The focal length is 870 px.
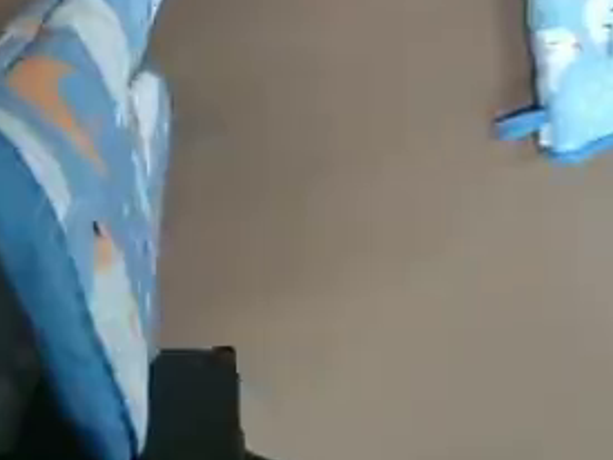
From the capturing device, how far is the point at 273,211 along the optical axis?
475 millimetres

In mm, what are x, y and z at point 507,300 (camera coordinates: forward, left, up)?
(576, -125, -43)

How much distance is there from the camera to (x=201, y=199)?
0.455m

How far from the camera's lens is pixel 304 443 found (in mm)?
568

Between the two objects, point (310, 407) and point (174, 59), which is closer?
point (174, 59)

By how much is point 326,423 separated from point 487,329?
0.119 m

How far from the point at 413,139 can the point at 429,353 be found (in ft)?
0.505

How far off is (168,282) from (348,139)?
0.410 ft

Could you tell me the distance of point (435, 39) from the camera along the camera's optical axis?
18.23 inches

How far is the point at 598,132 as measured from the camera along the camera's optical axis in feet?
1.674

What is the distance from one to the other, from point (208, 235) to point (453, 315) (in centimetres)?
18.0

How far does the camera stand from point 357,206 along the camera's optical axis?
49.6 cm

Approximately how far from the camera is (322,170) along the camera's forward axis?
0.475 metres

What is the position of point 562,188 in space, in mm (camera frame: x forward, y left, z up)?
(549, -154, 27)

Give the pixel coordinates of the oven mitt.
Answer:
[52,175]

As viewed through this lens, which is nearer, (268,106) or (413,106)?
(268,106)

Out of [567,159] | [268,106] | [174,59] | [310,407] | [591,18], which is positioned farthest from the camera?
[310,407]

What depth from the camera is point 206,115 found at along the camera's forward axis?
1.416ft
